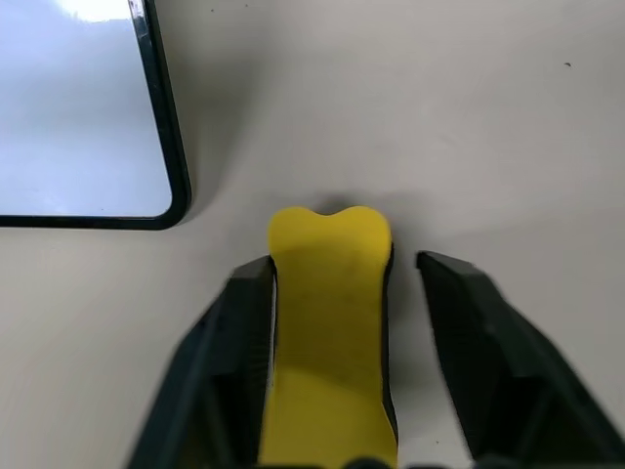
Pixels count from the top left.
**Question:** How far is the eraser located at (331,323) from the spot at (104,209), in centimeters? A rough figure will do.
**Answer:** 8 cm.

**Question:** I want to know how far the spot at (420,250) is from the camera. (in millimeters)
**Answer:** 117 mm.

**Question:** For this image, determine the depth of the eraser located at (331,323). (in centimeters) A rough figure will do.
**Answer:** 10 cm.

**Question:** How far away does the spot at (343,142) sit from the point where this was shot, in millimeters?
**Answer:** 111 mm.

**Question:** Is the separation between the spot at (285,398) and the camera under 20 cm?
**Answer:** Yes.

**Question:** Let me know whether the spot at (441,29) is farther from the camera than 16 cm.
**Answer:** No.

